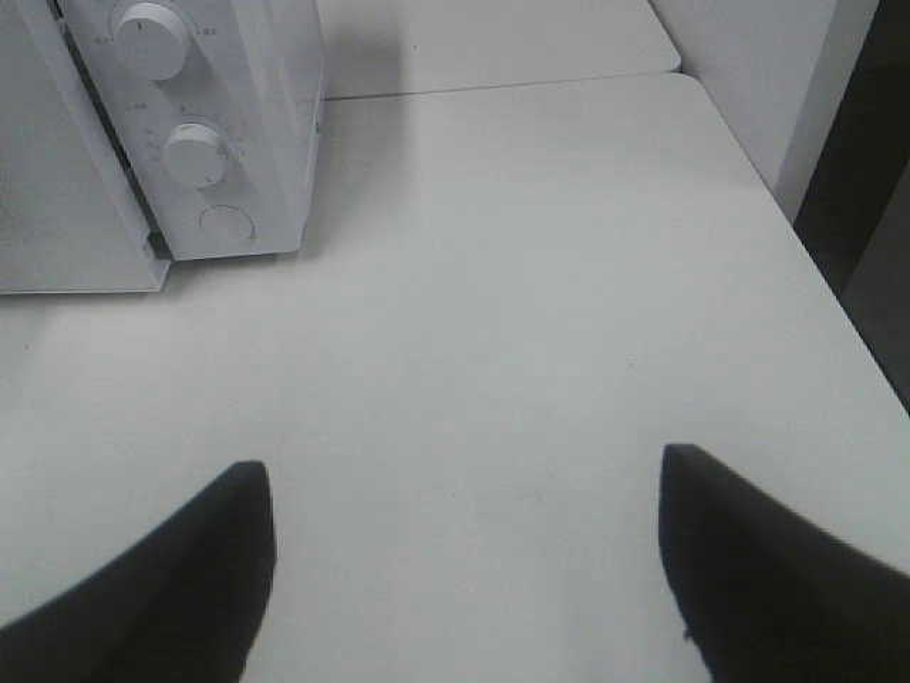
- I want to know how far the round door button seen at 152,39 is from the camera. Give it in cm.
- 38 centimeters
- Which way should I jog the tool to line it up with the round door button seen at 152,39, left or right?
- left
